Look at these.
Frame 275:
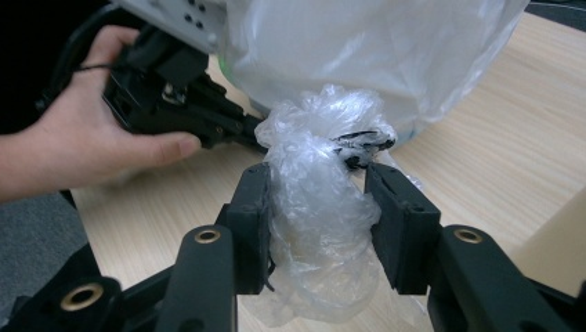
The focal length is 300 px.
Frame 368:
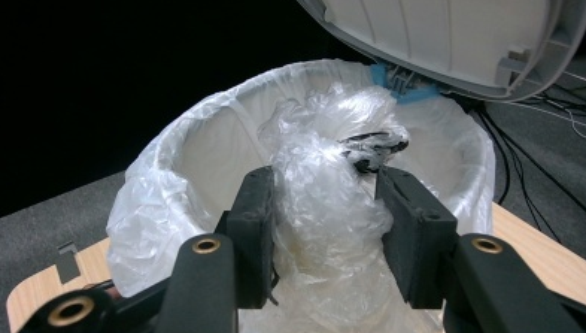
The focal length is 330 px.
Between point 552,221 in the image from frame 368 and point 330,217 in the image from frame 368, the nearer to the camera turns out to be point 330,217 in the image from frame 368.
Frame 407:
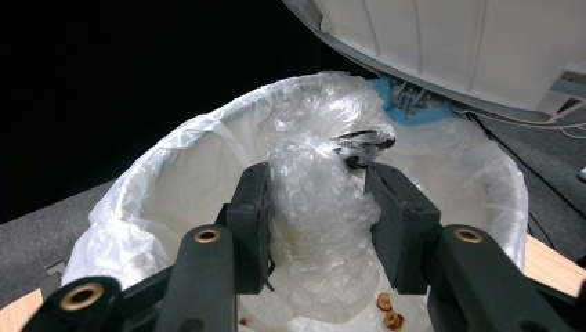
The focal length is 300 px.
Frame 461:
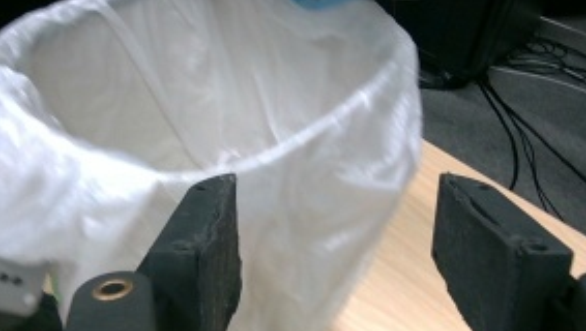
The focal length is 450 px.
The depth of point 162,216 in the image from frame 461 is 174 mm.
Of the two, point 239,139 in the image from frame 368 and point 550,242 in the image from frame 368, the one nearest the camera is point 239,139 in the image from frame 368.
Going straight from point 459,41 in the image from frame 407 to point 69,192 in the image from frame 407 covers 1250 mm.
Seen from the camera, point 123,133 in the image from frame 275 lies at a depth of 209 mm.
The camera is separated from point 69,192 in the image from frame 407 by 1041 mm.
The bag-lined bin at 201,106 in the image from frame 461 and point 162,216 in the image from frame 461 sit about 224 mm from each other.
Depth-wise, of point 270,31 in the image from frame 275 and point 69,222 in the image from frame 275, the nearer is point 270,31 in the image from frame 275.
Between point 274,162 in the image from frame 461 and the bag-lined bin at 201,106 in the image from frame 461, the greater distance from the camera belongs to the bag-lined bin at 201,106 in the image from frame 461.
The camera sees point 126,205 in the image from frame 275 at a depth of 272 mm.
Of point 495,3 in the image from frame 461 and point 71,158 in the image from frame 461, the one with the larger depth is point 495,3 in the image from frame 461.
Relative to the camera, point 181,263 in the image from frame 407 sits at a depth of 60 mm.
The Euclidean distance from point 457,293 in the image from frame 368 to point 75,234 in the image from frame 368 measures 1422 mm.
